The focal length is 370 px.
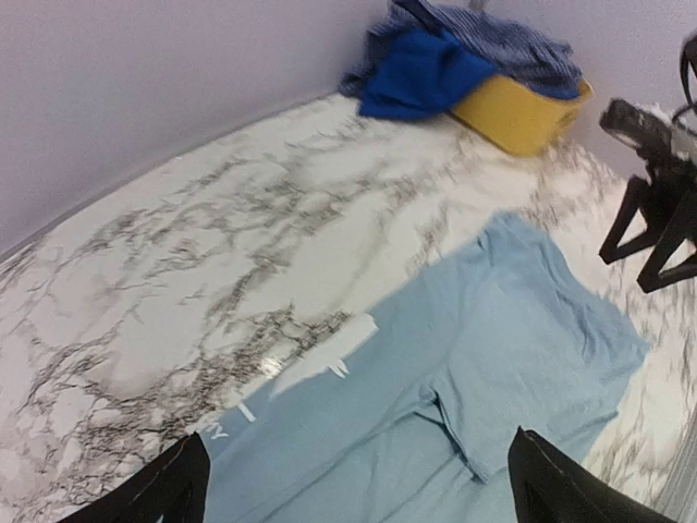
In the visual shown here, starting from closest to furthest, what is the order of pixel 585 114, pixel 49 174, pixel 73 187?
pixel 49 174 < pixel 73 187 < pixel 585 114

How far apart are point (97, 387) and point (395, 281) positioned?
12.26 inches

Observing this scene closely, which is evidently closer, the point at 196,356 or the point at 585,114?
the point at 196,356

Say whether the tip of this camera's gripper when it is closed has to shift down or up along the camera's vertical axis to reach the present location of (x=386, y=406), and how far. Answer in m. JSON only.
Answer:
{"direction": "down", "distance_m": 0.060}

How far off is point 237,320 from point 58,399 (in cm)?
20.4

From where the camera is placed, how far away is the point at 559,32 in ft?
1.75

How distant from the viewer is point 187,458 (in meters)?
0.08

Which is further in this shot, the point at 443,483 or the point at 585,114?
the point at 585,114

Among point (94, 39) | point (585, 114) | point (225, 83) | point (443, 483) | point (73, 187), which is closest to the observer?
point (443, 483)

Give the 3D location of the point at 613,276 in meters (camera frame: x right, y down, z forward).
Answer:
(0.341, 0.010, 0.403)

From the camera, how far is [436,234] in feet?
1.34

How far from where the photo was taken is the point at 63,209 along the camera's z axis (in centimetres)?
38.0

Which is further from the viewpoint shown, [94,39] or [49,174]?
[49,174]

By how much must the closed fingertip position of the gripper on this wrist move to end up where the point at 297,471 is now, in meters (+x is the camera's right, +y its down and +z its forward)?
(-0.046, 0.105, 0.164)

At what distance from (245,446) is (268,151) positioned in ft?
1.18

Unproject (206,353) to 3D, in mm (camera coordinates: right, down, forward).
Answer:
(-134, 76, 306)

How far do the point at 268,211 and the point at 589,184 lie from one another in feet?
1.63

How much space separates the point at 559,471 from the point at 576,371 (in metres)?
0.32

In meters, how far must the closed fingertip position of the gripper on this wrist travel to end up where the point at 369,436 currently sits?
0.20

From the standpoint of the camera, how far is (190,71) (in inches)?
15.36

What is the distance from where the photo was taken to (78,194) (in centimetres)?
38.8

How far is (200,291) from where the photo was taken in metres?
0.34

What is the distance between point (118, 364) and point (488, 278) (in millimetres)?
378

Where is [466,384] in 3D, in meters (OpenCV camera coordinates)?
(0.097, 0.100, 0.299)

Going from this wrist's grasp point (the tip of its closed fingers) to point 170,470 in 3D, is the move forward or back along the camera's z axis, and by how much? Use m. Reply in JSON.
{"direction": "back", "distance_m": 0.020}

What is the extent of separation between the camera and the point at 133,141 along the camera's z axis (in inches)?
15.82

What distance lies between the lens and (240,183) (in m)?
0.42
